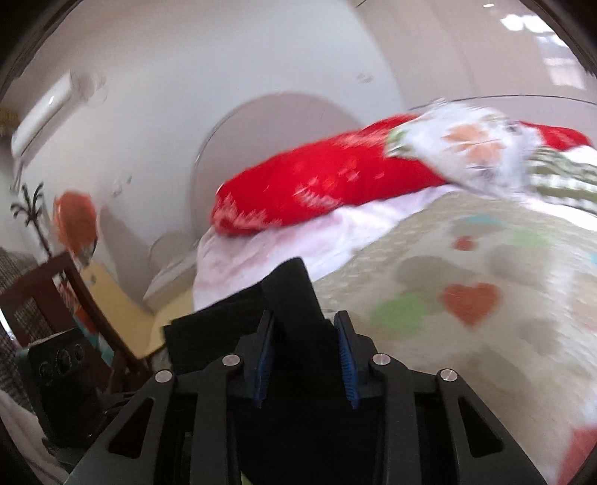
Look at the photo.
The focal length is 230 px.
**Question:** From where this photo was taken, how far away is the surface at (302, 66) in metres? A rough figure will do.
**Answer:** About 1.3 meters.

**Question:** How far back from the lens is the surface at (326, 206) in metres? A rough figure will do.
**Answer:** 0.7 meters.

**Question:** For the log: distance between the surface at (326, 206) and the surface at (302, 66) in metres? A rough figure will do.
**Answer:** They're about 1.4 meters apart.

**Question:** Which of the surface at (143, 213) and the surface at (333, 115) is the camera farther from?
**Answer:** That's the surface at (333, 115).

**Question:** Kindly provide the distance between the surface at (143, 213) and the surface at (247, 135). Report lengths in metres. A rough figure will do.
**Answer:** About 0.9 meters apart.

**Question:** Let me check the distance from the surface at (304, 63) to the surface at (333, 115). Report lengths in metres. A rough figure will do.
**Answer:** That's roughly 0.5 meters.

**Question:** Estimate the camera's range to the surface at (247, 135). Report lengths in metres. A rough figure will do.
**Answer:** Its depth is about 1.3 meters.

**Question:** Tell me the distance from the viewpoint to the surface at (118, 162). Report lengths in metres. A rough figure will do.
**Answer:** It's roughly 1.0 meters from the lens.

